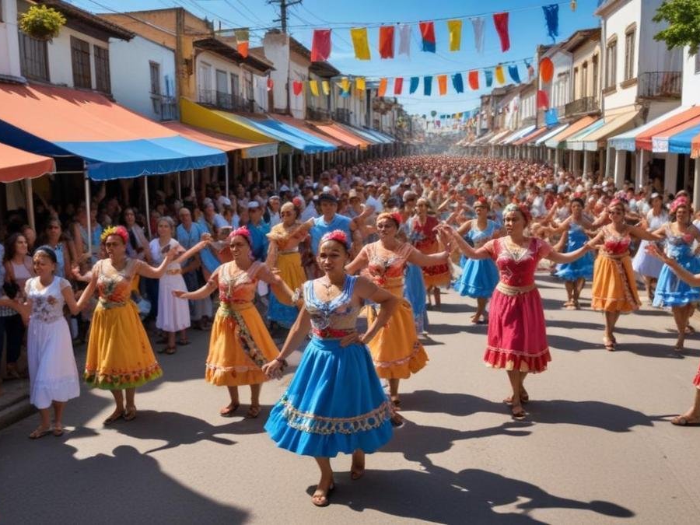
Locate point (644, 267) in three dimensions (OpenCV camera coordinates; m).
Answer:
(4.41, 0.08, 11.18)

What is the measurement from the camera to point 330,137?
110ft

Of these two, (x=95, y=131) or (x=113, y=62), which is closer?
(x=95, y=131)

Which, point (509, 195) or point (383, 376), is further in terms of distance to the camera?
point (509, 195)

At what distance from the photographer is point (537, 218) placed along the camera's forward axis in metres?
14.2

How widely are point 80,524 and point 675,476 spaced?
405 centimetres

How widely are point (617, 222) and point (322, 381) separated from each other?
5.74 metres

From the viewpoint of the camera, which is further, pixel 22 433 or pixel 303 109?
pixel 303 109

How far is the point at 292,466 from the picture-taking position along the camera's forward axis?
5.56m

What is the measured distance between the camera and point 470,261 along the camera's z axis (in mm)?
10670

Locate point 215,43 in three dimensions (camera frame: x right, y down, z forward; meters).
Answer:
(-4.16, -6.77, 23.07)

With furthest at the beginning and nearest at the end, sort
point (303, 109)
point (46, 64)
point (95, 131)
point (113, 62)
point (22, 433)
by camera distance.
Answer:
1. point (303, 109)
2. point (113, 62)
3. point (46, 64)
4. point (95, 131)
5. point (22, 433)

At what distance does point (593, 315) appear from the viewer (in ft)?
36.2

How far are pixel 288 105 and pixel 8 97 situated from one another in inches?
978

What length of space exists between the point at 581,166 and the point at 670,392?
3273cm

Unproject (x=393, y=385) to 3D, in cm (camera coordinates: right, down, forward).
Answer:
(41, 114, 689)

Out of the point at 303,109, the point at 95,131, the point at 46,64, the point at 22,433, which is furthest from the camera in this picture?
the point at 303,109

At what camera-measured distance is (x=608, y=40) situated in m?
28.6

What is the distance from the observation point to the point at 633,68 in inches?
984

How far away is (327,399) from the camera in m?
4.88

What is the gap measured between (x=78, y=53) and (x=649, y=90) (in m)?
17.2

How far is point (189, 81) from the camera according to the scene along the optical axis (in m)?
22.8

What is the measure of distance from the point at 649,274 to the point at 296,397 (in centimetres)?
782
